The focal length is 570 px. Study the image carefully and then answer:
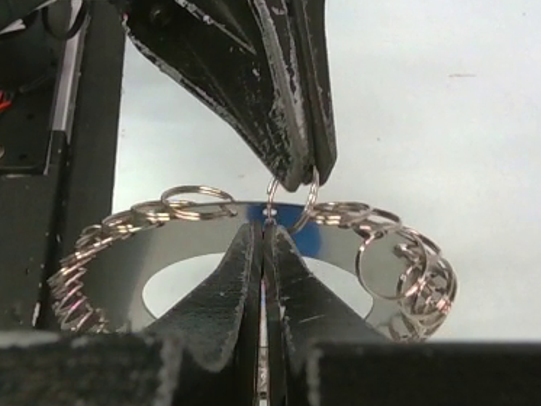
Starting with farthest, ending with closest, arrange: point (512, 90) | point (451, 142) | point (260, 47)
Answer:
1. point (512, 90)
2. point (451, 142)
3. point (260, 47)

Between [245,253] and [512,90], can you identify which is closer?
[245,253]

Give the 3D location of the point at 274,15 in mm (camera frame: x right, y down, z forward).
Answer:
(1, -49, 146)

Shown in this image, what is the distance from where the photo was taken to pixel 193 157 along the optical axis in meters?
0.448

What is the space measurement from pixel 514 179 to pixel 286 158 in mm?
376

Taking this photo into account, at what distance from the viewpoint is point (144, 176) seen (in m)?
0.433

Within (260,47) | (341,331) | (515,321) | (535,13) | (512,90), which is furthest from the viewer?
(535,13)

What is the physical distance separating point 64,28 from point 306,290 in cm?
46.1

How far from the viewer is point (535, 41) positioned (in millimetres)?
569

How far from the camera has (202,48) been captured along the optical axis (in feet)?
0.571

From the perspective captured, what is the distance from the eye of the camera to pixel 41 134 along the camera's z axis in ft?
1.419

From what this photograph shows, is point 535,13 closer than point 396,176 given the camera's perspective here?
No

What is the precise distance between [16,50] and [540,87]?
1.518 ft

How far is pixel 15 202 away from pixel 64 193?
0.035 metres

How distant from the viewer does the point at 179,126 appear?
1.516ft

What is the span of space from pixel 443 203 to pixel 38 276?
0.999 feet

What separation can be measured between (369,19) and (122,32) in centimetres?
24.1

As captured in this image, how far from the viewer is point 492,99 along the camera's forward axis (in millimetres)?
520

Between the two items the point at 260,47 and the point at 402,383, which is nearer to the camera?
the point at 402,383

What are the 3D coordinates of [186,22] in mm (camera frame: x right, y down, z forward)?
(-27, -57, 176)

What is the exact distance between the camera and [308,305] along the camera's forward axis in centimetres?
9.3

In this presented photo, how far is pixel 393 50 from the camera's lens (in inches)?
21.26

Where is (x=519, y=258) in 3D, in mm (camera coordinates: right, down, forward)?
(190, 42, 434)
